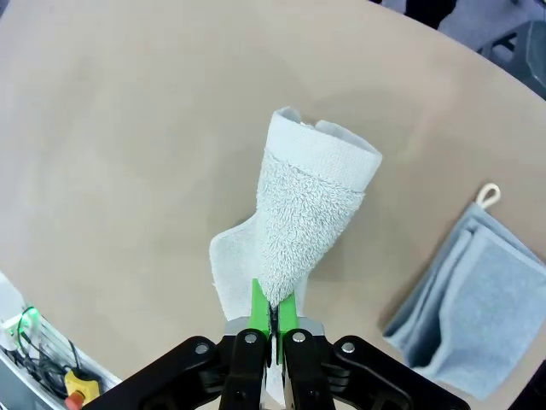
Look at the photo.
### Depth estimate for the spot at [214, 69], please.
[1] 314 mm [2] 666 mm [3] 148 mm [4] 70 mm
[1] 314 mm

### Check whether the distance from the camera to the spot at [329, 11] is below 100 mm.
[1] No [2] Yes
[1] No

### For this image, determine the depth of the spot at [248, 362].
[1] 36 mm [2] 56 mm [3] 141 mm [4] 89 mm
[4] 89 mm

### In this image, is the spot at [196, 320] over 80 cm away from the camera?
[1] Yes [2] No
[2] No

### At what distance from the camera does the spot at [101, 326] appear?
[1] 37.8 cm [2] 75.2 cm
[1] 37.8 cm

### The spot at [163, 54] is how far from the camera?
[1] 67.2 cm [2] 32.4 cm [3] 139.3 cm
[2] 32.4 cm

